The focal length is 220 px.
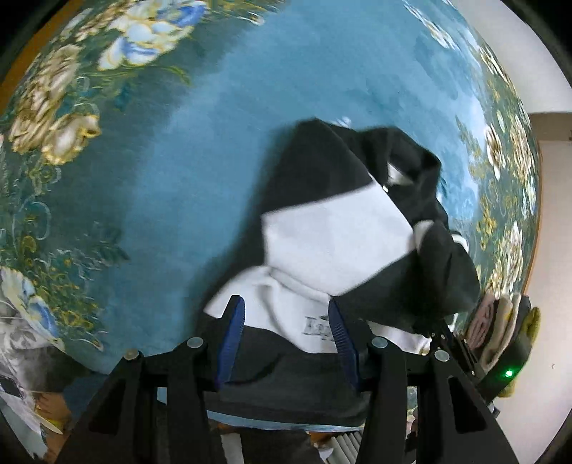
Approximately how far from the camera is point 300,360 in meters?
0.26

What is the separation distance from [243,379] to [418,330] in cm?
27.8

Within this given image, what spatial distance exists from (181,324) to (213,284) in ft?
0.23

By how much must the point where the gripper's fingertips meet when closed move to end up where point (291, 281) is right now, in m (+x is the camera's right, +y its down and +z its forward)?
(0.007, 0.006, 0.106)

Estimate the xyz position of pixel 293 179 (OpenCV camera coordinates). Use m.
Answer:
(0.009, -0.065, 0.217)

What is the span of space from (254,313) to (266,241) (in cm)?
8.3

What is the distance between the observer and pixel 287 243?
0.22 metres

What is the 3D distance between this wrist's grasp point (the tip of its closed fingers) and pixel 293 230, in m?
0.10

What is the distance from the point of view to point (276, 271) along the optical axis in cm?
23.0

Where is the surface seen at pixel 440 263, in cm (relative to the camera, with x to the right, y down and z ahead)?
(21.2, 2.7, 24.4)

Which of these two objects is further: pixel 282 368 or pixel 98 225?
pixel 282 368

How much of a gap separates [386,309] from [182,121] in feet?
1.17

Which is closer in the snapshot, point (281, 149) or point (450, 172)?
point (281, 149)

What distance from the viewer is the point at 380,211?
0.24 meters

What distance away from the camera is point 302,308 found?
24.8 centimetres

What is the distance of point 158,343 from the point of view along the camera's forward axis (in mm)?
228

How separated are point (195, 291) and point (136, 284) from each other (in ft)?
0.24

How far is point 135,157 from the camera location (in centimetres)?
19.2

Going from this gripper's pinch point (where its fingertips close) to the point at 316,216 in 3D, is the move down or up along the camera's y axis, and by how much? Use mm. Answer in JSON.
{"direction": "up", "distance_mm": 63}

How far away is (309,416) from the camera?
0.28 metres

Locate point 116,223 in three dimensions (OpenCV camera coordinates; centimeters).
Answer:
(-19.4, -2.3, 19.7)

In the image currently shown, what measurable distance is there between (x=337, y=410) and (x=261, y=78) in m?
0.52

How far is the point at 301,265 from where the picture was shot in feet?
0.76

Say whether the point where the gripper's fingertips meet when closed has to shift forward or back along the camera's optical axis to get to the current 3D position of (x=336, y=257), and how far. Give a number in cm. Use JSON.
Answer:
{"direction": "forward", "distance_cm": 10.9}

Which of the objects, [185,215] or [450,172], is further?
[450,172]
